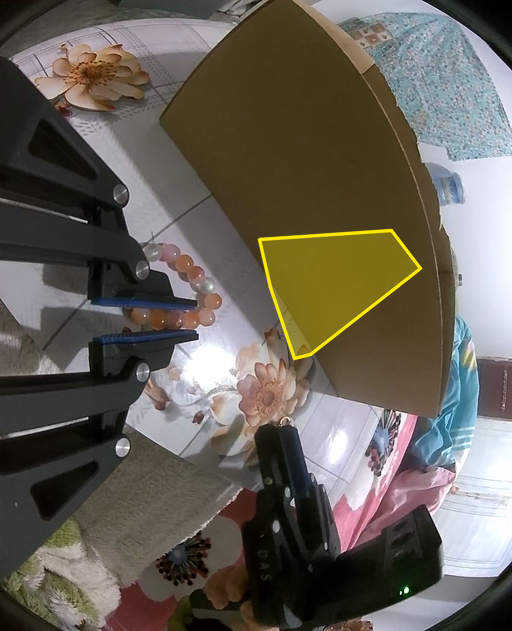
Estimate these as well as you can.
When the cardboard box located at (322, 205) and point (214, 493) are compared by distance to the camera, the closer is the cardboard box located at (322, 205).
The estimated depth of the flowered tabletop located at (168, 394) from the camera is 0.124 metres.
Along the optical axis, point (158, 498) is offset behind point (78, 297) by 0.043 metres.
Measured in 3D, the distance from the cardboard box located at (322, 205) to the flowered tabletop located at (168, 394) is 0.124 metres.
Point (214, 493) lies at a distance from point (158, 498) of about 0.045 metres.
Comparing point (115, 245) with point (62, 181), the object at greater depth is point (115, 245).
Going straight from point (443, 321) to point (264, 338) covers 0.219 metres.
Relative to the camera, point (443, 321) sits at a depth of 0.211 metres.
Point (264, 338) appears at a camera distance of 0.167 metres.
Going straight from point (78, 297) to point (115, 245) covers 0.052 metres.
